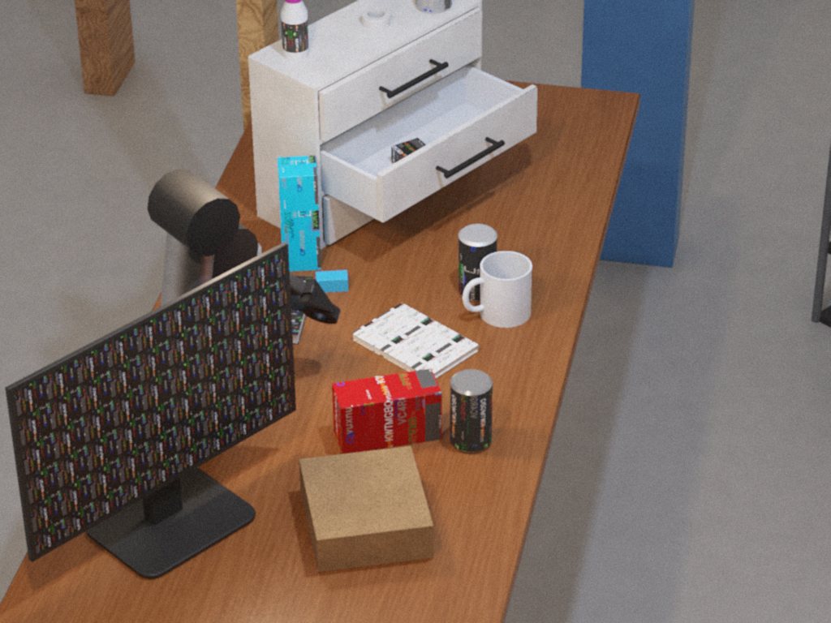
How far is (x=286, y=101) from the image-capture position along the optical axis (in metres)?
4.111

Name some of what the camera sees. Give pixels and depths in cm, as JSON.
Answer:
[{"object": "can", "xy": [471, 410], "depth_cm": 370.8}]

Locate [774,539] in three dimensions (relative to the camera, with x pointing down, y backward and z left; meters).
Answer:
(0.476, -4.973, -0.750)

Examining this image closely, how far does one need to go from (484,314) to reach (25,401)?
100.9 cm

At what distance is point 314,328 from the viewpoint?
4040 millimetres

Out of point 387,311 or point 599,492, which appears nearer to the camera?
point 387,311

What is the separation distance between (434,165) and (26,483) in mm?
1091

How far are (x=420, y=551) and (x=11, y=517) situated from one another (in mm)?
1735

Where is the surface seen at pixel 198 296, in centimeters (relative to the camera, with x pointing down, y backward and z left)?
(-2.2, -344.7, 31.4)

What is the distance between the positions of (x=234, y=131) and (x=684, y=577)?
6.741 ft

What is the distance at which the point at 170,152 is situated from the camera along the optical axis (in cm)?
624.1

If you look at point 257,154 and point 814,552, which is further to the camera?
point 814,552

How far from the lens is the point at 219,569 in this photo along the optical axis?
3.543 metres

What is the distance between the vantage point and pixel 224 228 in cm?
355.5

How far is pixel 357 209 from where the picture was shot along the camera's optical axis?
4.248 metres

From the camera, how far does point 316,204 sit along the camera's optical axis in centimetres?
410.2

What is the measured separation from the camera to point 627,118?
4.593 meters
